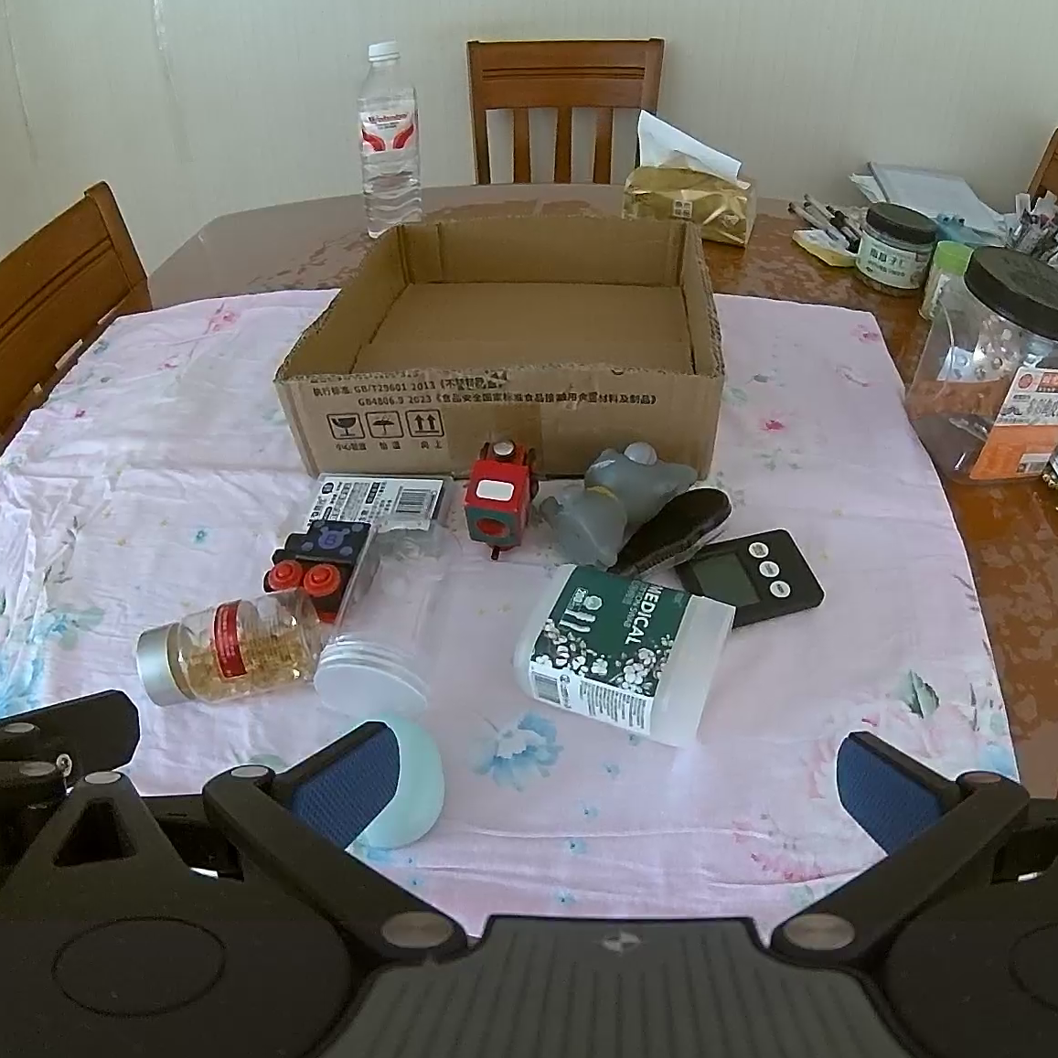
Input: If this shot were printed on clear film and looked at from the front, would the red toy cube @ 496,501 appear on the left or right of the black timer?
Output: left
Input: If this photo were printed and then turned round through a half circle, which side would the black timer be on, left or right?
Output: left
